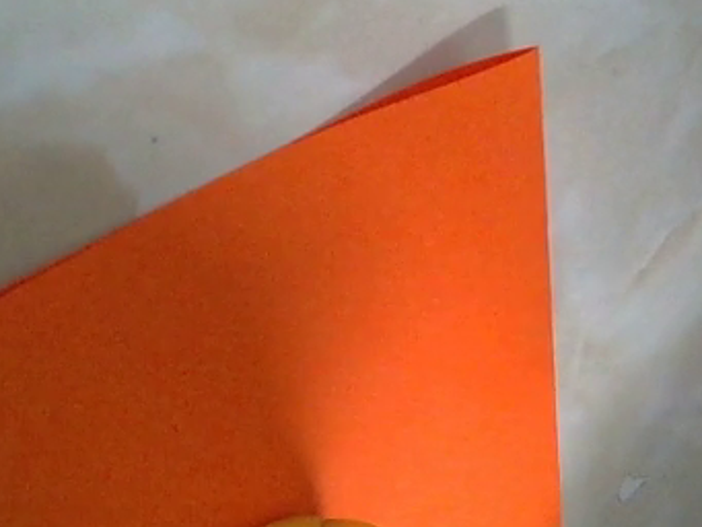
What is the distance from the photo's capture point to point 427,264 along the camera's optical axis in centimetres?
9.2

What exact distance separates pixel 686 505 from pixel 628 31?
11.0cm

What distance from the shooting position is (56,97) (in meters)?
0.060

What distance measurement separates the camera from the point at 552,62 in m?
0.101

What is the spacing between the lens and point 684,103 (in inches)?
4.99

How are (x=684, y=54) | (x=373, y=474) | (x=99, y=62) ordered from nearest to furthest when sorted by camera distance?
(x=99, y=62) < (x=373, y=474) < (x=684, y=54)

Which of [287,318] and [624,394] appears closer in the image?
[287,318]

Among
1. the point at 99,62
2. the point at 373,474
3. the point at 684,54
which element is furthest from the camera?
the point at 684,54

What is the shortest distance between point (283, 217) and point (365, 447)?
0.104ft

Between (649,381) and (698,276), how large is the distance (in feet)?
0.069

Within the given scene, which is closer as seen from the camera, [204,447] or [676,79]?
[204,447]

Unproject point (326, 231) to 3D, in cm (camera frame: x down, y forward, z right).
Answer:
(-0.3, 8.1, -0.3)

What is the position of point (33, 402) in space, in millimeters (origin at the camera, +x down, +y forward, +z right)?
(11, 65, -26)

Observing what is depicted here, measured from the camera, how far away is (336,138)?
0.078 meters

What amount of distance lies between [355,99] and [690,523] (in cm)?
14.4

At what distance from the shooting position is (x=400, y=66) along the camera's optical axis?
83 mm

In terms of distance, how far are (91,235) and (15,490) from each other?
0.87 inches

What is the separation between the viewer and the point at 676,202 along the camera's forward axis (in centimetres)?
13.4

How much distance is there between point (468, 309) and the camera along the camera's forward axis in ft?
0.325

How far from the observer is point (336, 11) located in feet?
0.249

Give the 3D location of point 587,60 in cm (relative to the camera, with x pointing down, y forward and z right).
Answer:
(-2.6, 10.6, 3.1)

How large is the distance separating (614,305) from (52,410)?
91 mm

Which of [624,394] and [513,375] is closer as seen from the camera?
[513,375]
